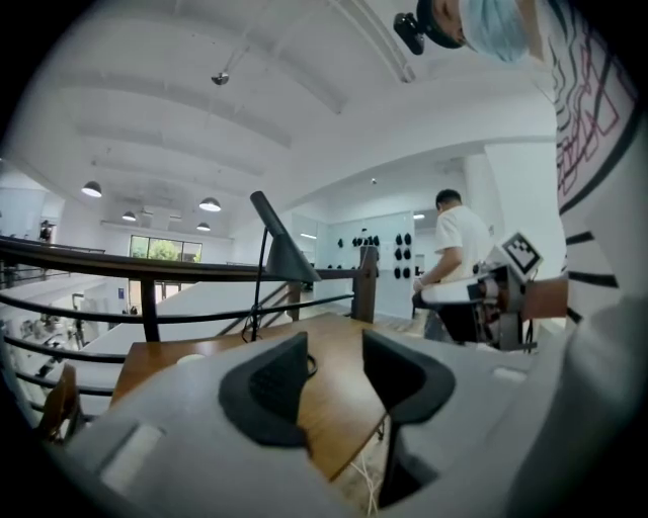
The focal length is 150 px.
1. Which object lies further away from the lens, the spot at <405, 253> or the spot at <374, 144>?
The spot at <405, 253> lies farther out.
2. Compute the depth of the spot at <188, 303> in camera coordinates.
The spot at <188, 303> sits about 1.47 meters away.
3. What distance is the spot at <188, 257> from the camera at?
That's 5.18 meters.
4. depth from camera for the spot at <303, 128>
I'd estimate 2.70 meters.
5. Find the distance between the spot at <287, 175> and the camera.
Somewhere near 3.08 meters.
